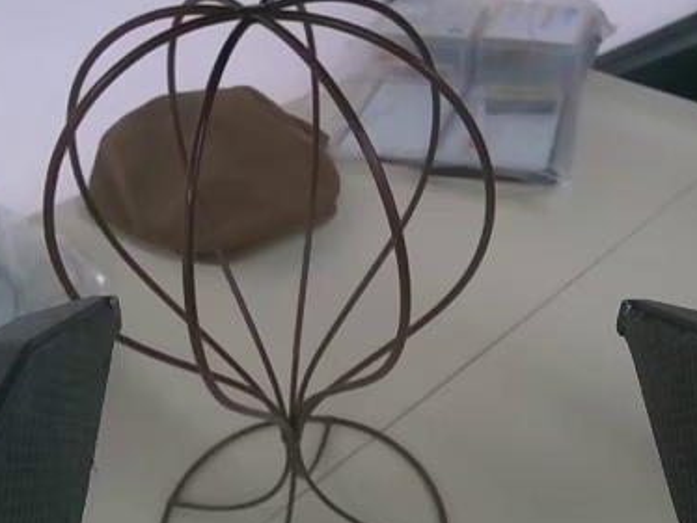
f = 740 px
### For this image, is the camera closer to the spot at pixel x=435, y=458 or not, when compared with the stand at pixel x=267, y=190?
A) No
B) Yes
B

